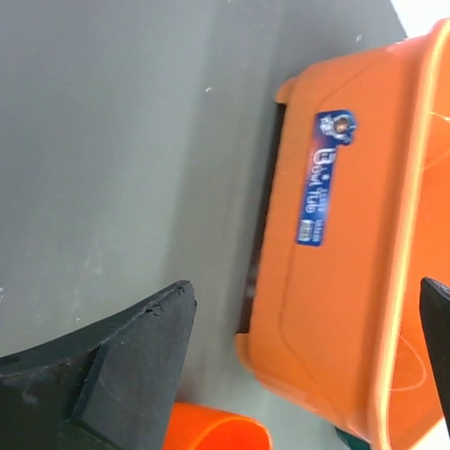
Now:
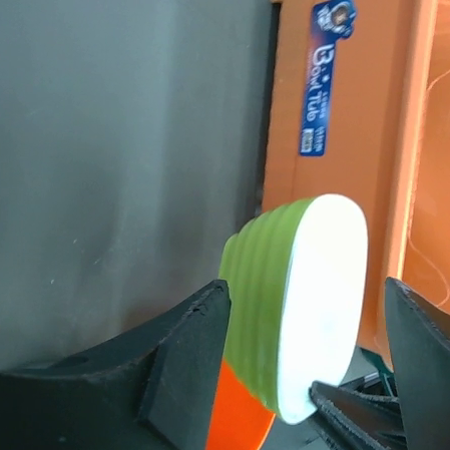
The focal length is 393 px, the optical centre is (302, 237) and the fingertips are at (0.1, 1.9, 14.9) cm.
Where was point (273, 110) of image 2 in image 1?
[272, 198]
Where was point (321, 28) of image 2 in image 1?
[323, 133]
